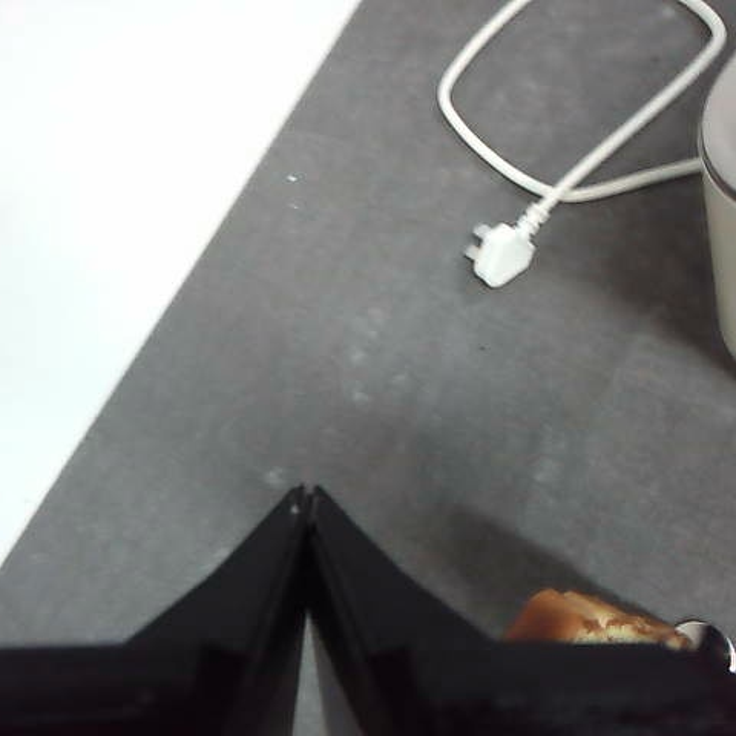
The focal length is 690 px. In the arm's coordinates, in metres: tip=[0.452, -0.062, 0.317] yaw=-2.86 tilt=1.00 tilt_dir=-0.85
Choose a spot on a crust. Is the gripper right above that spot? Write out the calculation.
Crust: at (592, 620)
Going straight down, the gripper lands at: (650, 675)
Gap right in the image ≈ 0.005 m (measured in the arm's xy plane; from this camera angle, the point appears left of the landing spot)
Gap up in the image ≈ 0.010 m
Image right, in the arm's axes = (cos(yaw), sin(yaw)) = (cos(-2.86), sin(-2.86)) = (-0.961, -0.278)
Image up, in the arm's axes = (-sin(yaw), cos(yaw)) = (0.278, -0.961)
Move = gap right · image right + gap up · image up = 0.005 · (-0.961, -0.278) + 0.010 · (0.278, -0.961) = (-0.002, -0.011) m
Target = tip + move = (0.452, -0.062) + (-0.002, -0.011) = (0.450, -0.073) m
Length of the move = √((-0.002)² + (-0.011)²) = 0.011 m
Lined up (within 0.02 m)? 0.011 < 0.02, so yes
